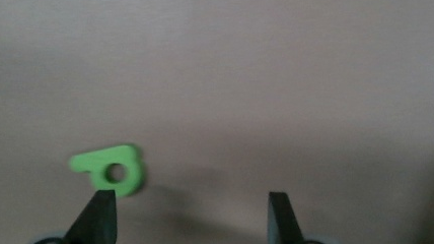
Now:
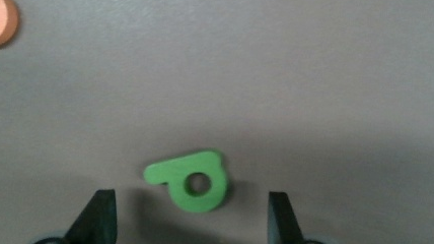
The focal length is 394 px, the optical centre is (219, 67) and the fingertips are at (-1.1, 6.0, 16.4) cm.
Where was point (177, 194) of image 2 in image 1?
[97, 181]
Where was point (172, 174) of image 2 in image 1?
[93, 164]
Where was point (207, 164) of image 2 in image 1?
[124, 156]
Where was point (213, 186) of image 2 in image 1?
[129, 175]
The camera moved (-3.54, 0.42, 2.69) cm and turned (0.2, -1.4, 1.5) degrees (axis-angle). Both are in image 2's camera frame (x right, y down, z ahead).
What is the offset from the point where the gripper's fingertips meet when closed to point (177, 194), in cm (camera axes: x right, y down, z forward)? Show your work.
Match in image 1: (97, 181)
Lens distortion: small
With the camera's turn undone = (97, 181) rotated by (-0.2, 1.4, -1.5) degrees = (110, 185)
Shift in x = 110 − 177 = -67 px
Pixels from centre = 110 − 219 = -109 px
Depth = (focal length × move right − pixels from centre × move ahead) / shift = (394 × (-3.54) − (-109) × 2.69) / (-67) = (-1394.76 − (-293.21)) / (-67) = -1101.55 / (-67) = 16.4 cm
Right of the camera = (x − centre x) × depth / focal length = (177 − 219) × 16.4 / 394 = -1.7 cm
Down from the camera = (y − centre y) × depth / focal length = (194 − 67) × 16.4 / 394 = 5.3 cm
From the fingertips = (right, down, depth) − fingertips = (-1.7, 5.3, 16.4) − (-1.1, 6.0, 16.4) = (-0.6, -0.7, 0.0) cm
Would closing now pinch that exact spot? yes
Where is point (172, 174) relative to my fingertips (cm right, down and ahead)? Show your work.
Match in image 1: (93, 164)
Lens distortion: small
With the camera's turn undone = (93, 164) rotated by (-0.2, 1.4, -1.5) degrees = (106, 168)
Shift in x = 106 − 172 = -66 px
Pixels from centre = 106 − 219 = -113 px
Depth = (focal length × move right − pixels from centre × move ahead) / shift = (394 × (-3.54) − (-113) × 2.69) / (-66) = (-1394.76 − (-303.97)) / (-66) = -1090.79 / (-66) = 16.5 cm
Right of the camera = (x − centre x) × depth / focal length = (172 − 219) × 16.5 / 394 = -2.0 cm
Down from the camera = (y − centre y) × depth / focal length = (174 − 67) × 16.5 / 394 = 4.5 cm
From the fingertips = (right, down, depth) − fingertips = (-2.0, 4.5, 16.5) − (-1.1, 6.0, 16.4) = (-0.9, -1.5, 0.1) cm
Would closing now pinch that exact spot? maybe
